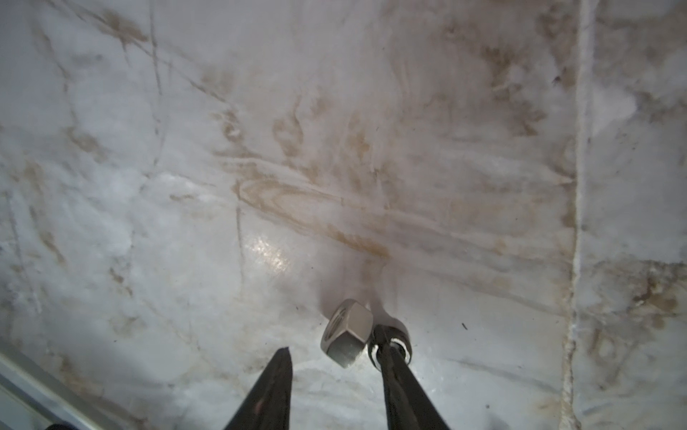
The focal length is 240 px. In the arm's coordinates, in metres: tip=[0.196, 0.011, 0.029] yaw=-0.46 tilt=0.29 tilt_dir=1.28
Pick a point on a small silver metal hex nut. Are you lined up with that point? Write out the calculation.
Small silver metal hex nut: at (347, 333)
Where the gripper would land: (337, 357)
Error right in the picture ≈ 0.004 m
Error up in the picture ≈ 0.011 m
Picture right, in the arm's axes = (cos(yaw), sin(yaw)) = (cos(-0.46), sin(-0.46)) = (0.896, -0.444)
Picture up, in the arm's axes = (-sin(yaw), cos(yaw)) = (0.444, 0.896)
Move = error right · picture right + error up · picture up = 0.004 · (0.896, -0.444) + 0.011 · (0.444, 0.896) = (0.008, 0.008) m
Target = tip + move = (0.196, 0.011) + (0.008, 0.008) = (0.204, 0.019) m
Length of the move = √(0.008² + 0.008²) = 0.011 m
Lined up (within 0.02 m)? 0.011 < 0.02, so yes
